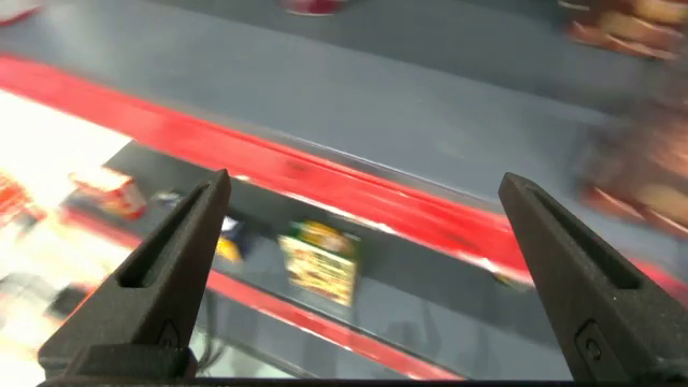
the green carton @ x=320, y=261 ↔ the spot at x=570, y=82 distance: 39.3 centimetres.
the spot at x=513, y=147 ↔ the spot at x=423, y=84 distance: 10.2 centimetres.
the spot at x=44, y=90 ↔ the spot at x=346, y=303 distance: 48.0 centimetres.
the spot at x=233, y=31 ↔ the spot at x=568, y=287 distance: 38.7 centimetres.
farther-by the green carton @ x=320, y=261 vs the spot at x=423, y=84: 21.6 centimetres.
the spot at x=44, y=90 depth estimate: 33.2 centimetres.
the spot at x=233, y=31 distance from lens: 37.5 centimetres.
